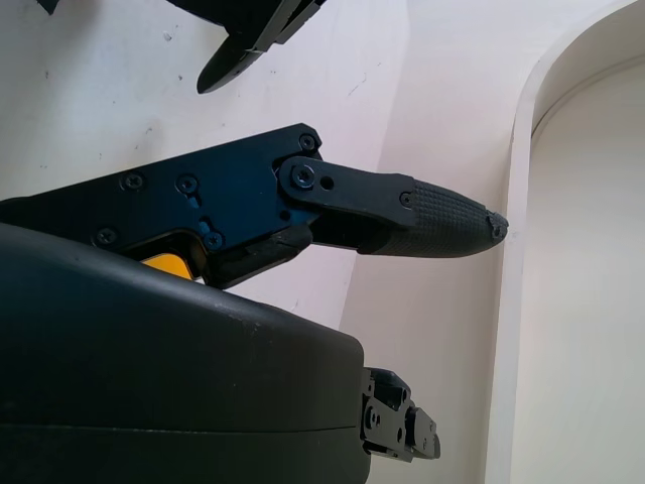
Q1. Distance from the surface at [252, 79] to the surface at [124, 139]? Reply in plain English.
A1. Just about 14.0 cm.

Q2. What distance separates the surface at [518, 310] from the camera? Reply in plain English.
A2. The depth is 58.3 cm.

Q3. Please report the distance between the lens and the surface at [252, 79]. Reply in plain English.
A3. That's 33.2 cm.

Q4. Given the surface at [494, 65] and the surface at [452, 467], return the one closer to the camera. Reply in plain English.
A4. I'd say the surface at [452, 467].

